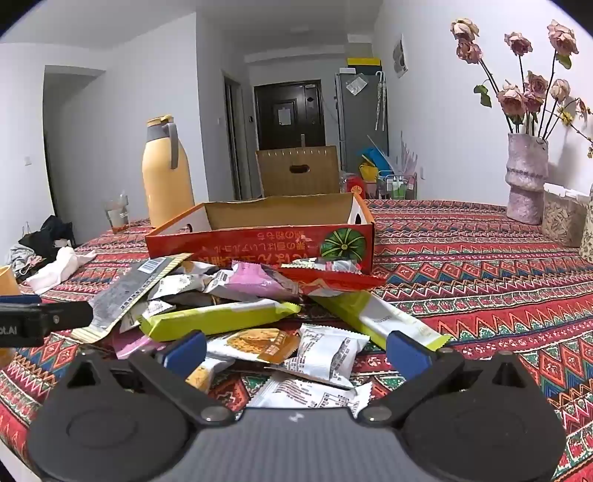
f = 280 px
estimated depth of the spot at column 310, row 380 (meters) = 0.181
3D distance between the spot at column 154, row 322 and the spot at column 503, row 178 (meters) = 1.139
which farther the spot at column 154, row 322 vs the spot at column 508, row 135 = spot at column 508, row 135
